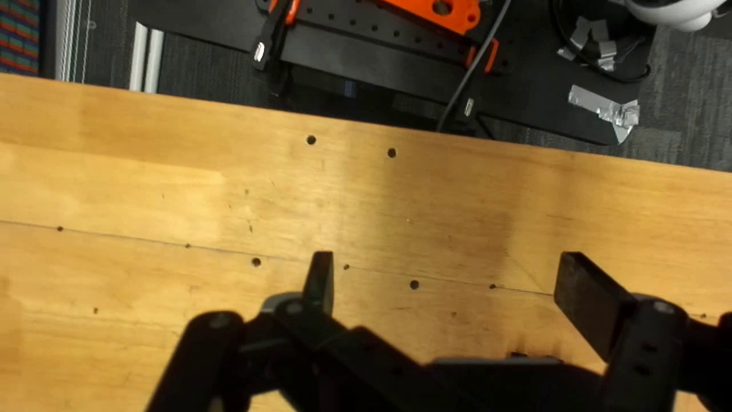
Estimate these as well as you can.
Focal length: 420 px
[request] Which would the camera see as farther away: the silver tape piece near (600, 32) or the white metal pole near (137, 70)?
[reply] The white metal pole, it's more distant.
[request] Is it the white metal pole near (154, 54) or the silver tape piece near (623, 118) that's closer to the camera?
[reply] It's the silver tape piece.
